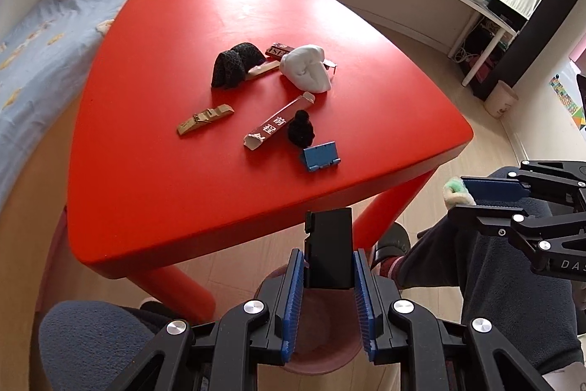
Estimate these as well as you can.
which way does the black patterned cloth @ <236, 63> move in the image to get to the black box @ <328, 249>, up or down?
Down
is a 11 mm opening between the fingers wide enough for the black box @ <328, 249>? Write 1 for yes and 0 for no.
0
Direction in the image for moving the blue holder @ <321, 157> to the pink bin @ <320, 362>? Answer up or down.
Down
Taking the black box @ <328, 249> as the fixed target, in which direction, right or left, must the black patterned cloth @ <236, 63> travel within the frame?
Right
